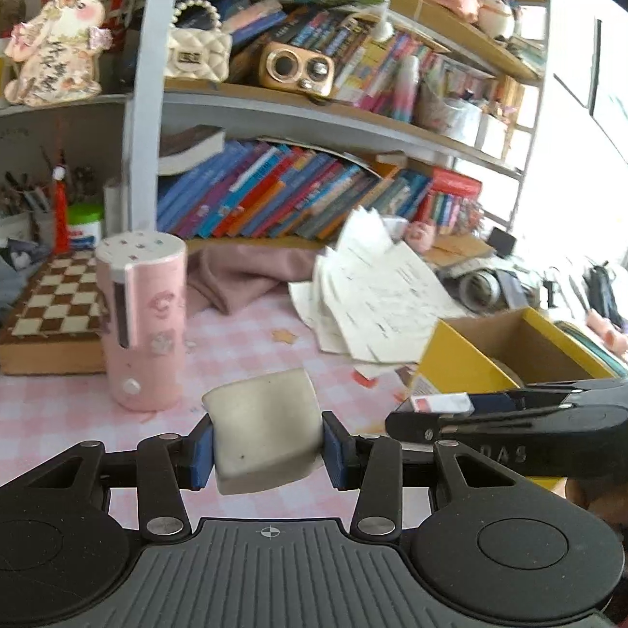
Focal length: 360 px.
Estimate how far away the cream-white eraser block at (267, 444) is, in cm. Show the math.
Physical span ~ 4.5 cm
Opposite edges: (256, 377), (275, 487)
Span in the image = sqrt((275 - 256)**2 + (487 - 377)**2) = 112 px
Distance from the camera = focal length * physical span / span in the image = 360 * 4.5 / 112 = 14.5 cm
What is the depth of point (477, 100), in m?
0.566
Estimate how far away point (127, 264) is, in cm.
26.1
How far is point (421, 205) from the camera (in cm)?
79.8
